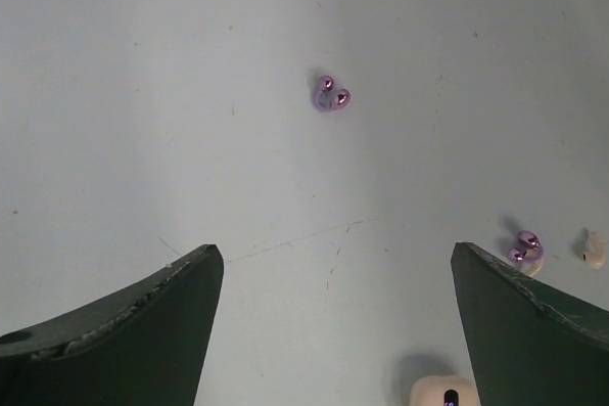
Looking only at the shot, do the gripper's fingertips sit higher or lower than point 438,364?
higher
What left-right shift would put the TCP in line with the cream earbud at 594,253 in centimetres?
23.1 cm to the right
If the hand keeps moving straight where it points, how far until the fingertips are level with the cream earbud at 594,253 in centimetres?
13.4 cm
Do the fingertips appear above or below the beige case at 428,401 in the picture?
above
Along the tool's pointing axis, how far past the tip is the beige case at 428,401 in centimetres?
1.2 cm
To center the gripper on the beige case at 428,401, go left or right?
right
